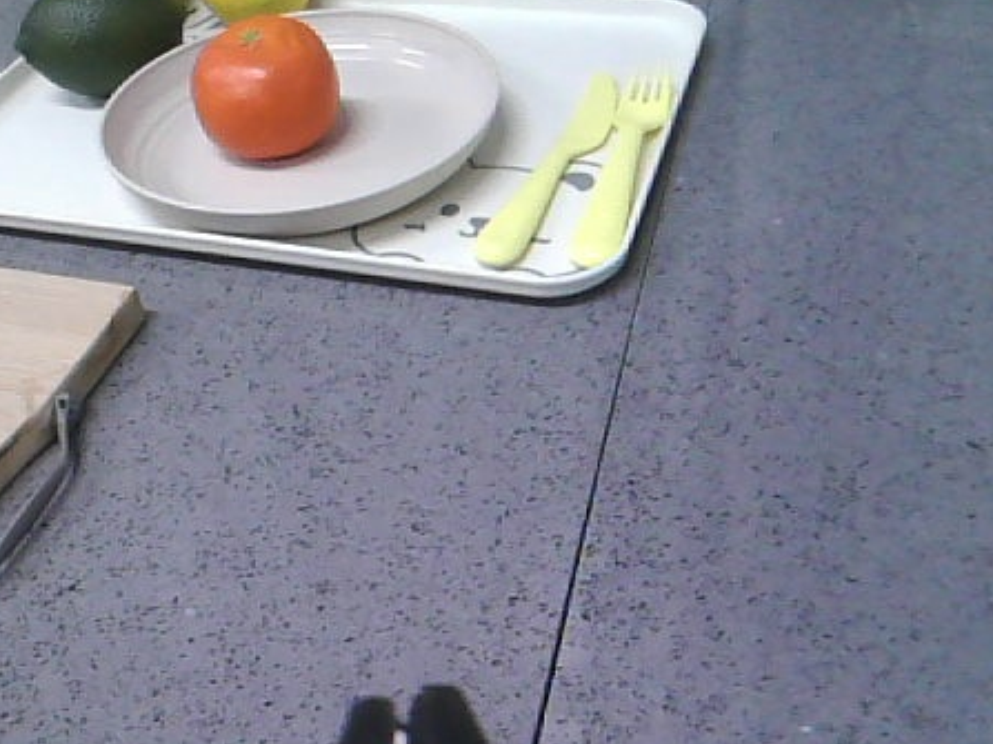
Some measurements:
Operator: How wide does the hand have to open to take the orange at (265, 89)?
Options: 38 millimetres | 126 millimetres | 69 millimetres | 229 millimetres
Robot: 69 millimetres
